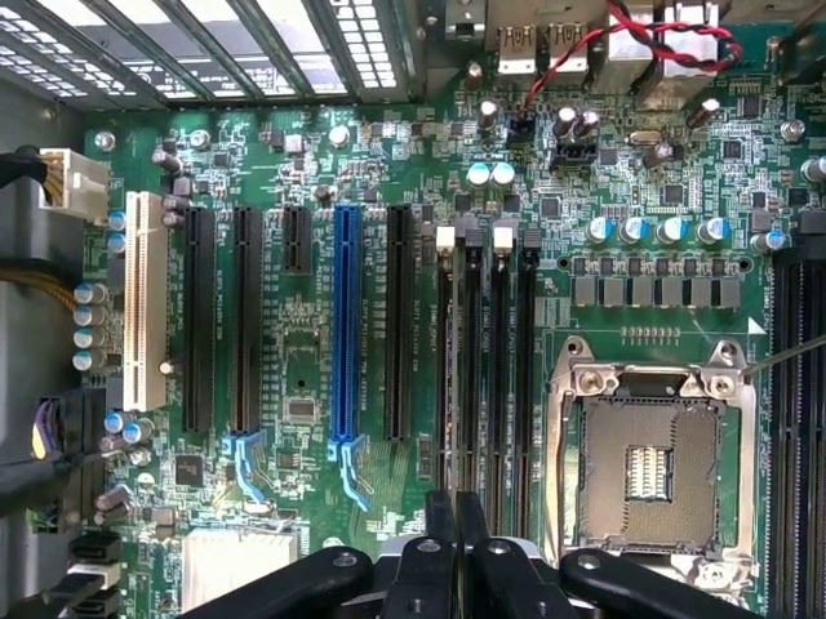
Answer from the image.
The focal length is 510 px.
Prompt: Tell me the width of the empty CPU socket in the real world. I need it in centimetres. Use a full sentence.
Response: The empty CPU socket is approximately 4.7 cm in width.

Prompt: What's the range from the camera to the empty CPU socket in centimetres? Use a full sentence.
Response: The range from the camera to the empty CPU socket is 19.2 cm.

